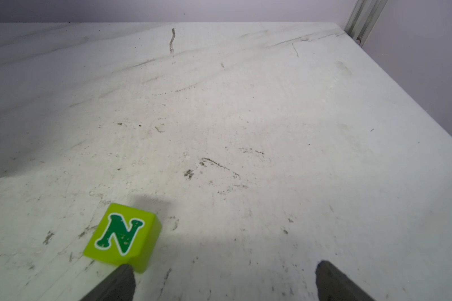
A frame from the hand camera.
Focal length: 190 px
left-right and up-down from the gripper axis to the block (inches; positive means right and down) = [-2.2, -0.3]
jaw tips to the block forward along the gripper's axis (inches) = 0.5
